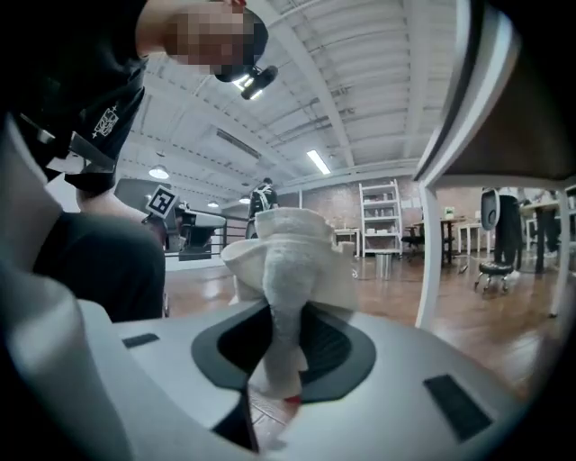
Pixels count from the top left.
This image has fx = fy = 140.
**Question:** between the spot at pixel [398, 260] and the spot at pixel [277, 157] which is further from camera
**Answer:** spot at pixel [277, 157]

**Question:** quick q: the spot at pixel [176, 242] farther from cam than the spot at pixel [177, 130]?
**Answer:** no

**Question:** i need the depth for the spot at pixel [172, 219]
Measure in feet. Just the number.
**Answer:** 1.0

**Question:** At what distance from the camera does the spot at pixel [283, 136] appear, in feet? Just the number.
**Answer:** 9.9

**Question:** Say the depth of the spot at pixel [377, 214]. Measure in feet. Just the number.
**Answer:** 10.8

